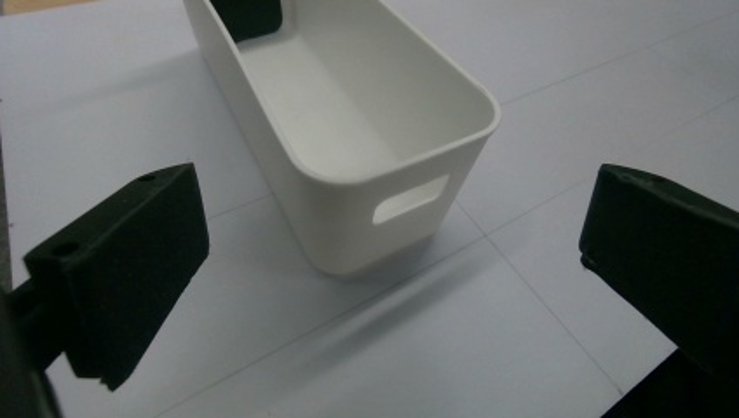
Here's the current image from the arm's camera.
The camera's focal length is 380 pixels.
Which is the more faraway one, the spot at (684, 157) or the spot at (149, 194)? Tell me briefly.

Probably the spot at (684, 157).

What's the camera depth reading for the spot at (40, 115), in centimeters? Answer in a sentence.

The spot at (40, 115) sits about 27.4 cm away.

Is the spot at (520, 114) further away from the camera than the spot at (225, 312)? True or false?

true

If you stretched a string from the spot at (40, 115) straight to the spot at (684, 157), how long would it be, in centimeters? Tell me briefly.

~49.3 cm

camera to the spot at (596, 357) distance pls
(Unit: centimeters) Answer in a sentence.

It's roughly 20.2 cm from the lens.

What distance is the spot at (173, 357) from the camera at, in centimeters? Tell me briefly.

Depth: 18.6 cm.

What's the spatial distance between the spot at (596, 357) and the spot at (173, 357), in centimeters? Tell me briefly.

Roughly 22.0 cm.

